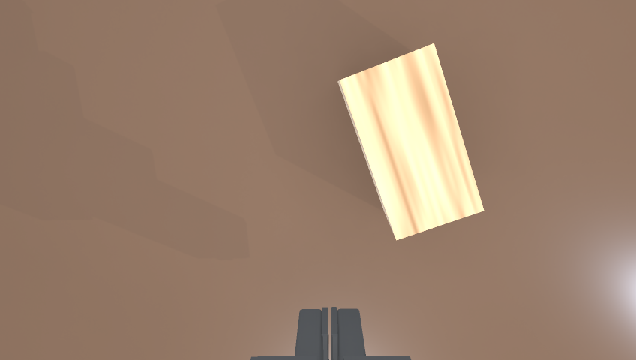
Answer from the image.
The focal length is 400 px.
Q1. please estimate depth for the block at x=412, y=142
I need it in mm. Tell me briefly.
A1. The estimated depth of the block at x=412, y=142 from the camera is 123 mm.

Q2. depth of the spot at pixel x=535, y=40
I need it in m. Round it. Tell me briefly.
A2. In camera coordinates, the spot at pixel x=535, y=40 has a depth of 0.14 m.

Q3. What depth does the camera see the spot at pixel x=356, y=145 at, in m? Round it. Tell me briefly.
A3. In this image, the depth of the spot at pixel x=356, y=145 is roughly 0.15 m.

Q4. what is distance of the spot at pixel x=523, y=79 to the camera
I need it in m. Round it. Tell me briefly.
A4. The spot at pixel x=523, y=79 lies at roughly 0.15 m from the camera.

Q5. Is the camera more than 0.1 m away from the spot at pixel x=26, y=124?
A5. yes

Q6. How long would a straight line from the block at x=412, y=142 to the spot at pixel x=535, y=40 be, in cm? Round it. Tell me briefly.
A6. Between the block at x=412, y=142 and the spot at pixel x=535, y=40, the distance is 7 cm.

